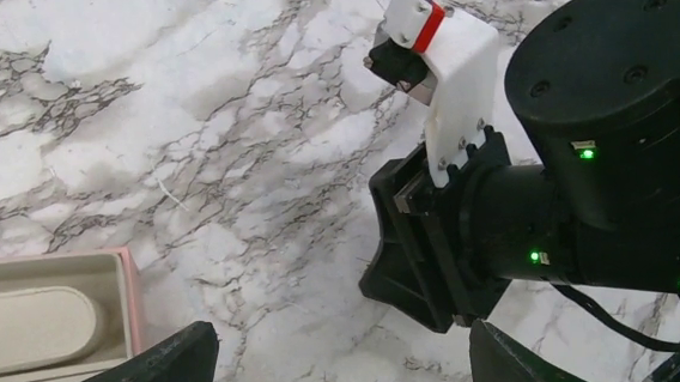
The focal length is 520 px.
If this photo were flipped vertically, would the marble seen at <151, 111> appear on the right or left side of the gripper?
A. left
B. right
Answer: A
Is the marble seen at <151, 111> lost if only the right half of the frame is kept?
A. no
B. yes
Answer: B
